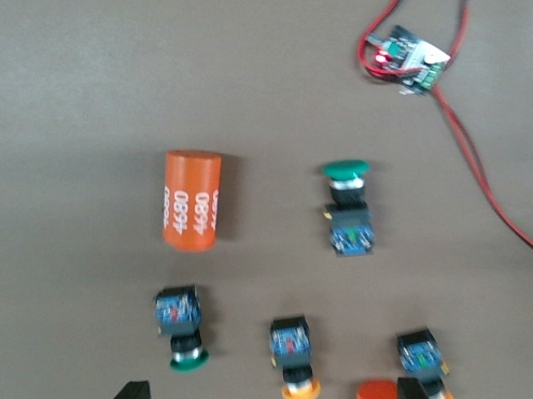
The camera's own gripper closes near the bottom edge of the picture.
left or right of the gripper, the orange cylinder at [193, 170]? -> left
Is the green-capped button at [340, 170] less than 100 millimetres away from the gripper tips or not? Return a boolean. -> false
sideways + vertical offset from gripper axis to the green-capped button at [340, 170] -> right 41 millimetres; up 97 millimetres
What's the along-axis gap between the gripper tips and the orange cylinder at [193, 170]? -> 188 millimetres
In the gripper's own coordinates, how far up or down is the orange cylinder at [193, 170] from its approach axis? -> up 97 millimetres
